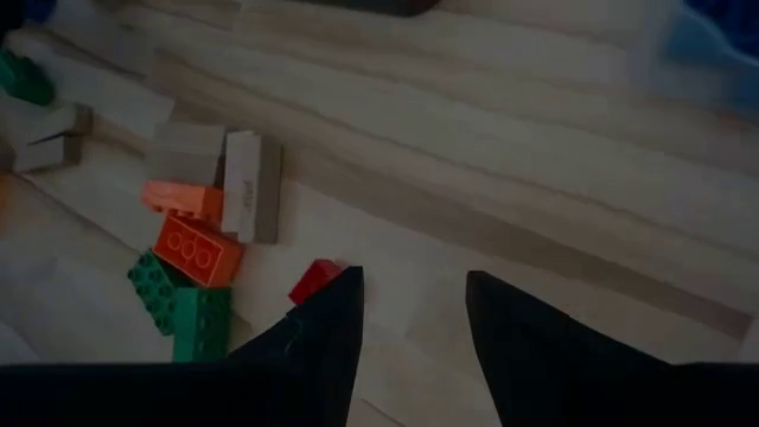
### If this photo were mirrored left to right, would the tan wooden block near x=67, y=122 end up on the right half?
yes

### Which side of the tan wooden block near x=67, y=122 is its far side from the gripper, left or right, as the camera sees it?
left

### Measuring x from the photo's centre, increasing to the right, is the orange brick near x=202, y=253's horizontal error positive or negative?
negative

